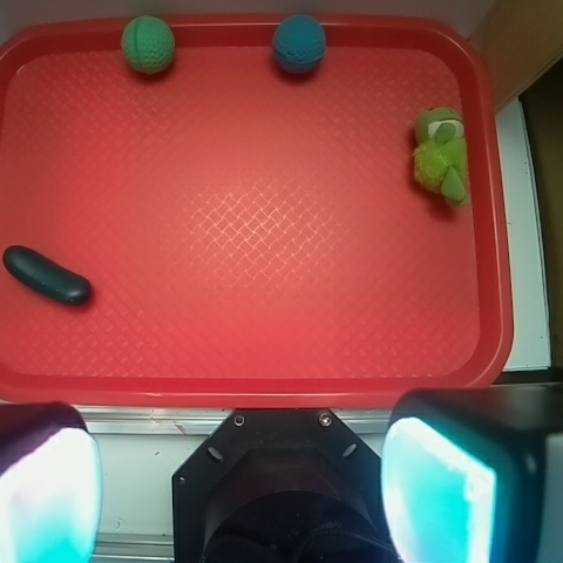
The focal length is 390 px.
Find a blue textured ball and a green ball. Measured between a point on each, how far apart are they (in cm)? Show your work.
Blue textured ball: pixel (299, 43), depth ≈ 29.1 cm
Green ball: pixel (149, 43), depth ≈ 29.9 cm
Gap in the image plane ≈ 11.8 cm
Depth gap = 29.9 − 29.1 = 0.8 cm
Straight-line distance = √(gap in the image plane² + depth gap²) = √(11.8² + 0.8²) = 11.8 cm
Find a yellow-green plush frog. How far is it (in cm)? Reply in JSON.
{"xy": [441, 151], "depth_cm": 27.5}
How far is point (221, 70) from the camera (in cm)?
32.1
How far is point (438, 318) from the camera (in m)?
0.30
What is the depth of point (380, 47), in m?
0.32
